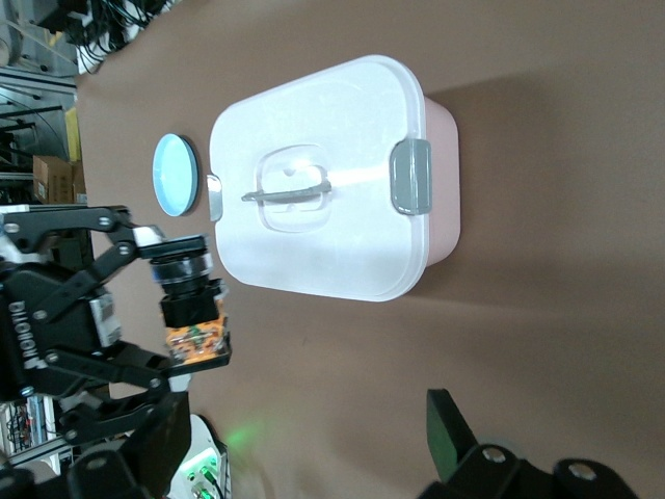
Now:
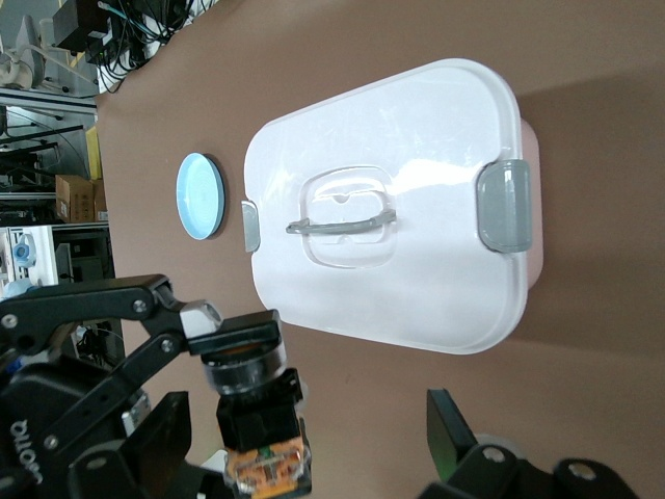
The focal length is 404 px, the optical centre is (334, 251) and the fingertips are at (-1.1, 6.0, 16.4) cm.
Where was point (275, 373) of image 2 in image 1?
[201, 272]
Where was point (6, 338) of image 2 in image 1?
[8, 239]
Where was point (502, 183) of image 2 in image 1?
[408, 158]
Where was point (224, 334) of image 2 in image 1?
[166, 244]
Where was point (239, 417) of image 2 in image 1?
[175, 301]
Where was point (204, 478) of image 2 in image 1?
[153, 357]
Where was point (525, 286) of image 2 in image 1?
[427, 242]
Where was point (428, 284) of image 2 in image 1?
[354, 243]
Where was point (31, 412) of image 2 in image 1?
[26, 296]
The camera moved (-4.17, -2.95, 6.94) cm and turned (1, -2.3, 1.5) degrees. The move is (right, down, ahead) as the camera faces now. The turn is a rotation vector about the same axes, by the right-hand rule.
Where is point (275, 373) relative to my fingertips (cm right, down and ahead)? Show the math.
Match in image 1: (201, 272)
Lens distortion: small
Without the rotation = (201, 272) rotated by (-1, 2.3, -1.5) degrees = (219, 282)
Parallax in y = 282 - 373 = -91 px
Pixels from centre = 282 - 251 = 31 px
Depth = (focal length · move down - pixels from centre · move ahead) / parallax = (404 · (-2.95) - 31 · 6.94) / (-91) = (-1191.8 - 215.14) / (-91) = -1406.94 / (-91) = 15.5 cm
Right of the camera = (x - centre x) · depth / focal length = (275 - 334) · 15.5 / 404 = -2.3 cm
Down from the camera = (y - centre y) · depth / focal length = (373 - 251) · 15.5 / 404 = 4.7 cm
Offset = (right, down, depth) - fingertips = (-2.3, 4.7, 15.5) - (-1.1, 6.0, 16.4) = (-1.2, -1.3, -0.9) cm
Is that point where the fingertips would close? maybe
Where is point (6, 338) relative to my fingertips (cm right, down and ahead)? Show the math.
Match in image 1: (8, 239)
Lens distortion: small
Without the rotation = (8, 239) rotated by (-1, 2.3, -1.5) degrees = (34, 254)
Parallax in y = 254 - 338 = -84 px
Pixels from centre = 254 - 251 = 3 px
Depth = (focal length · move down - pixels from centre · move ahead) / parallax = (404 · (-2.95) - 3 · 6.94) / (-84) = (-1191.8 - 20.82) / (-84) = -1212.62 / (-84) = 14.4 cm
Right of the camera ≈ -11.9 cm
Down from the camera ≈ 3.2 cm
Offset = (right, down, depth) - fingertips = (-11.9, 3.2, 14.4) - (-1.1, 6.0, 16.4) = (-10.8, -2.8, -2.0) cm
Is that point where the fingertips would close? no
